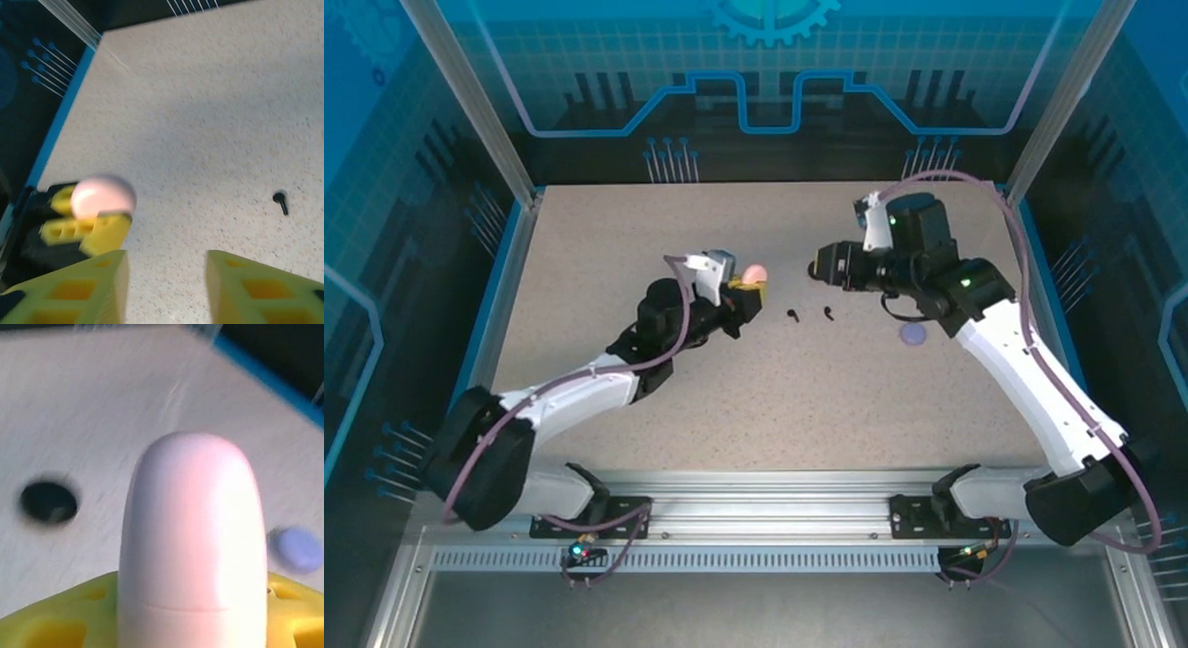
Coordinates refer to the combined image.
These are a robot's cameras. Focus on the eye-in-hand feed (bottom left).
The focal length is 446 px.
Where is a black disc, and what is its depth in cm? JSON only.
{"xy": [49, 501], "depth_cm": 36.6}
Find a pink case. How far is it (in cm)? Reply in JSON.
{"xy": [192, 561], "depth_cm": 5.9}
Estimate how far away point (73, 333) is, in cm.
64.5
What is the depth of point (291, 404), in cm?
74.0
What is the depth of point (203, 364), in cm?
71.5
